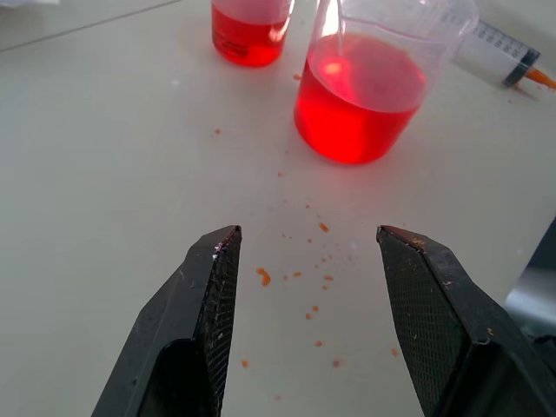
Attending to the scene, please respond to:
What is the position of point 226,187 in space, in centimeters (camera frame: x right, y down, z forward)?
(-3.4, -1.6, 23.0)

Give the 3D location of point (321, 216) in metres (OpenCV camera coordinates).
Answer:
(0.029, 0.004, 0.229)

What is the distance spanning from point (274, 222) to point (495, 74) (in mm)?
304

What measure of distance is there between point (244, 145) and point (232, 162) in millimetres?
19

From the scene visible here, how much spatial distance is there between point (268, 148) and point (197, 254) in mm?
186

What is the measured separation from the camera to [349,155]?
24.8cm

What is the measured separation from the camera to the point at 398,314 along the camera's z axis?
0.089 meters

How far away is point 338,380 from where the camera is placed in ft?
0.527

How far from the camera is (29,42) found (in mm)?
275

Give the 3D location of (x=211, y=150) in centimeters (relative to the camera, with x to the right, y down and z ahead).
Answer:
(-4.6, -4.3, 24.5)

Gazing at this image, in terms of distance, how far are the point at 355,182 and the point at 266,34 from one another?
0.462 ft

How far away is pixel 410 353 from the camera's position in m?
0.080

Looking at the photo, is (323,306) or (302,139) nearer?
(323,306)

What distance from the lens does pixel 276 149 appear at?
25.5cm

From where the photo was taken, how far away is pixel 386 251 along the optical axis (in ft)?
0.329

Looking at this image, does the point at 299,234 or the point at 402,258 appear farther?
the point at 299,234

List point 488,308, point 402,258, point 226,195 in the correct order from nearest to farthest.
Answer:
point 488,308 < point 402,258 < point 226,195

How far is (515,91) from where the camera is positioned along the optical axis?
354mm

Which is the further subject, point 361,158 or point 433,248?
point 361,158

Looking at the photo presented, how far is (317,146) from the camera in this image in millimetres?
253

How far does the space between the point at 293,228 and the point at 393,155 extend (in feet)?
0.365

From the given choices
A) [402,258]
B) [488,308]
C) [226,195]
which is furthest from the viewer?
[226,195]

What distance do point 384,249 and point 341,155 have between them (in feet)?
0.511
